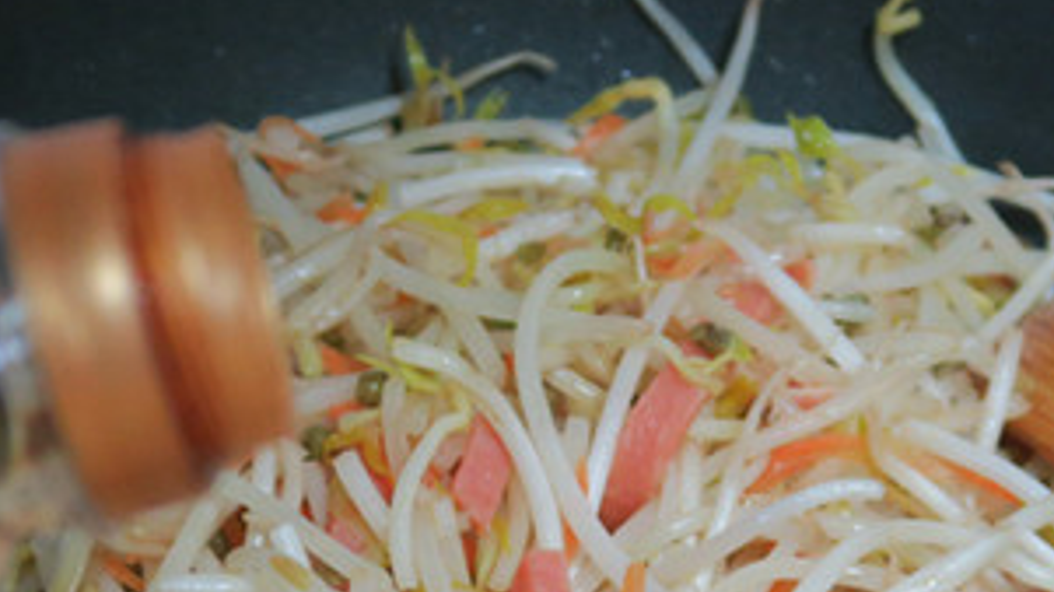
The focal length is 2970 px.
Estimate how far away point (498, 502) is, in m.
0.444
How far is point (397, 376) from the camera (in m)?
0.448
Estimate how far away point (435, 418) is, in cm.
44.7
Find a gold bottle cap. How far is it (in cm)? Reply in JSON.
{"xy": [145, 306], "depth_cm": 28.3}
